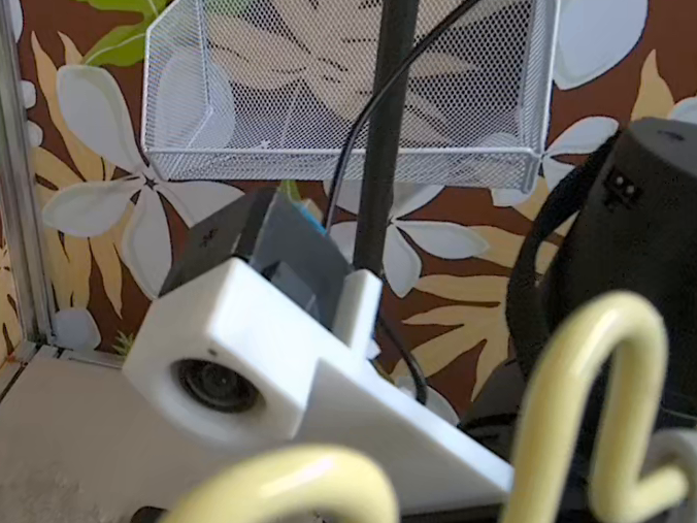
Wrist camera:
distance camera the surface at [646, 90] Around 23.8 inches.
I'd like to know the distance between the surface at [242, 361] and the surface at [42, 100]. Around 24.5 inches.
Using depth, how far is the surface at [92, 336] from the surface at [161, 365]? Around 28.4 inches.
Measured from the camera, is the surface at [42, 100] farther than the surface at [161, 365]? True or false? True.
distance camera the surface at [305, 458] Around 2.9 inches.
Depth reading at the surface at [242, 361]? Around 5.3 inches.
